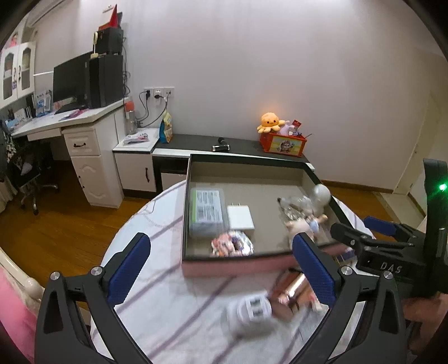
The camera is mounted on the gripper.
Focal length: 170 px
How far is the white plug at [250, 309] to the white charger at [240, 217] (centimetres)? 15.5cm.
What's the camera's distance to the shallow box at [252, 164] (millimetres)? 384mm.
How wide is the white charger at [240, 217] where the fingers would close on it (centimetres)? 3.8cm.
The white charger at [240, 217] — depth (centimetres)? 27.5cm.
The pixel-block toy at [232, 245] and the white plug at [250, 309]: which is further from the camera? The pixel-block toy.
